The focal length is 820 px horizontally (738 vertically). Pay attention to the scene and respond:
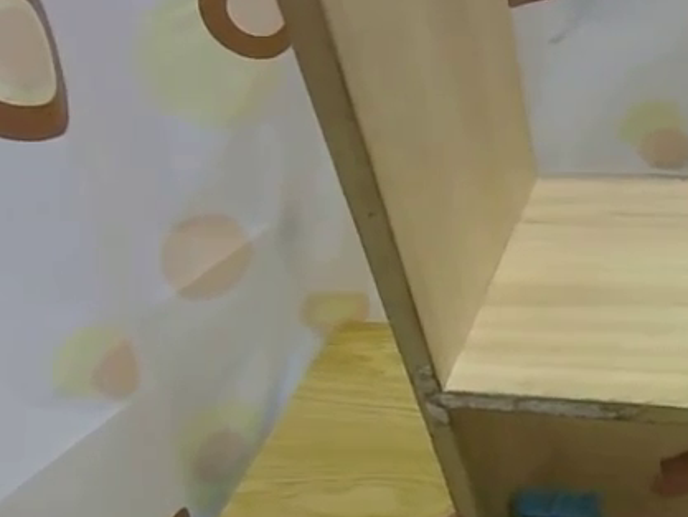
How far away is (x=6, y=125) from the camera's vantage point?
489 millimetres

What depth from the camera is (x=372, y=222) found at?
31.5 cm

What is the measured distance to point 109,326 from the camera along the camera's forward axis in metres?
0.584

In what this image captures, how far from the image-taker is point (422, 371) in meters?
0.363

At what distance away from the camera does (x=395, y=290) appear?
1.096 feet

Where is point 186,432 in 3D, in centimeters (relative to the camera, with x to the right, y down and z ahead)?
(-12.4, 15.9, 71.9)

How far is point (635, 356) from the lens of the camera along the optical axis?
342mm

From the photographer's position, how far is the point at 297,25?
0.271 m

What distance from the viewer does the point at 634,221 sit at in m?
0.430

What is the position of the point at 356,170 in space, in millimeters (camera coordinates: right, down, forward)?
(5, -35, 300)

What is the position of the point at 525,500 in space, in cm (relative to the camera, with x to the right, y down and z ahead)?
(10.3, 15.8, 46.6)

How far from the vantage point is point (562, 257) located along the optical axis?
0.414m
